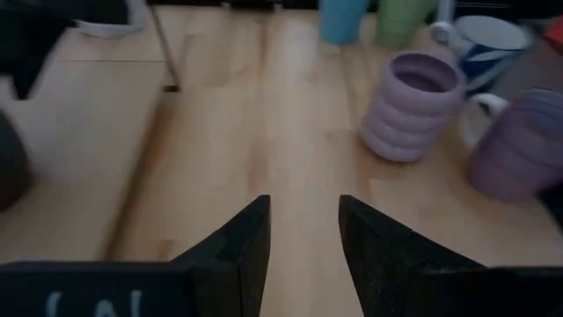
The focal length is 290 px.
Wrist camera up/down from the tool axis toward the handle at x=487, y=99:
up
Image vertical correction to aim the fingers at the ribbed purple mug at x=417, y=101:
up
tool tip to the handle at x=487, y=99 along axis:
0.215 m
